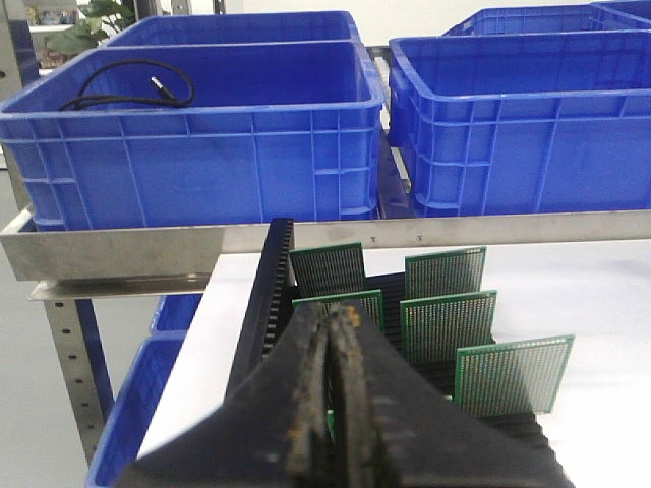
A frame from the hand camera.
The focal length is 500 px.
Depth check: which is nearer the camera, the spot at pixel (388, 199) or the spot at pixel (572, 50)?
the spot at pixel (388, 199)

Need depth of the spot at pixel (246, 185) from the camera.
roughly 577 mm

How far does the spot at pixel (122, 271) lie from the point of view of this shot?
roughly 617 mm

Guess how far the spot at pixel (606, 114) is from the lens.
roughly 545 mm

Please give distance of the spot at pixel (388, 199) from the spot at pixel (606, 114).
roughly 260 mm

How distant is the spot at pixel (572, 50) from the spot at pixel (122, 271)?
roughly 752 mm

